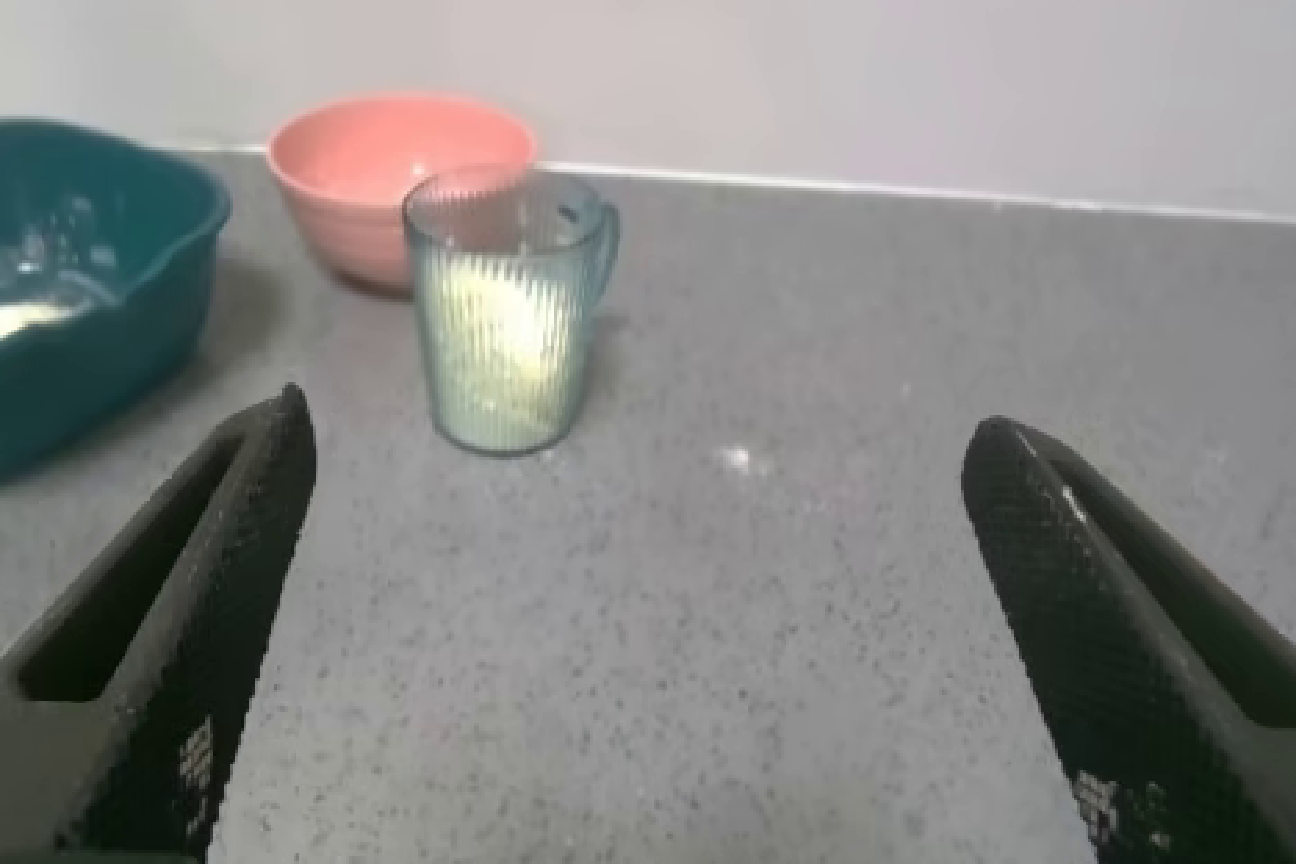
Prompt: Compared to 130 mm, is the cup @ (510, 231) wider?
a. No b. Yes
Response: a.

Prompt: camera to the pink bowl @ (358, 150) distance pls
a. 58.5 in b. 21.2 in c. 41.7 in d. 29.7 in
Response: b.

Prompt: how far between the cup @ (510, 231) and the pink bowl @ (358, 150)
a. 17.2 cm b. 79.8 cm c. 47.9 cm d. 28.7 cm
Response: a.

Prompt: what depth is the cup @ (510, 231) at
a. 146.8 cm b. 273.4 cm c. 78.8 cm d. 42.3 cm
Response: d.

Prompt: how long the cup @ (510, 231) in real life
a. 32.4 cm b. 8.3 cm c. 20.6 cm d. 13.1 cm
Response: d.

